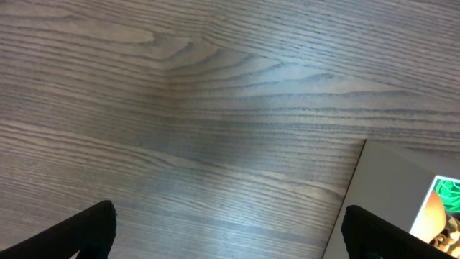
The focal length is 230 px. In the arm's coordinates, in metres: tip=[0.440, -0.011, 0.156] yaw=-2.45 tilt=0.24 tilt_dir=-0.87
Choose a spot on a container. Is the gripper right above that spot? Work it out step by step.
Container: pixel (385, 179)
Going straight down, the gripper lands at: (230, 129)
Offset right in the image ≈ 0.142 m
Offset up in the image ≈ -0.035 m
Image right, in the arm's axes = (cos(yaw), sin(yaw)) = (cos(-2.45), sin(-2.45)) = (-0.770, -0.638)
Image up, in the arm's axes = (-sin(yaw), cos(yaw)) = (0.638, -0.770)
Move = offset right × image right + offset up × image up = 0.142 × (-0.770, -0.638) + (-0.035) × (0.638, -0.770) = (-0.132, -0.064) m
New position = tip + move = (0.440, -0.011) + (-0.132, -0.064) = (0.308, -0.075) m
Distance to move = √((-0.132)² + (-0.064)²) = 0.147 m
Lined up (within 0.02 m)? 0.147 ≥ 0.02, so no
